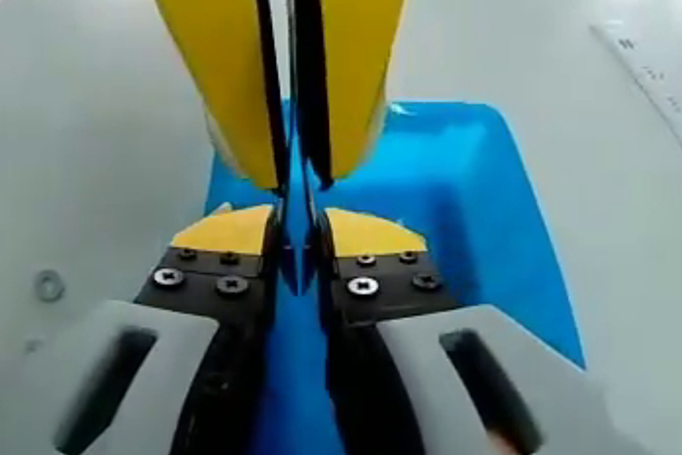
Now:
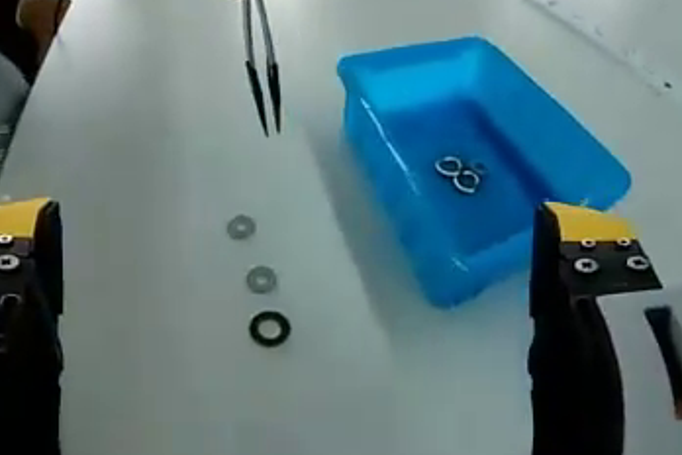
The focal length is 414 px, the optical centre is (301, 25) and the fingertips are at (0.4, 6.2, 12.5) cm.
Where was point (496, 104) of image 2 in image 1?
[479, 211]
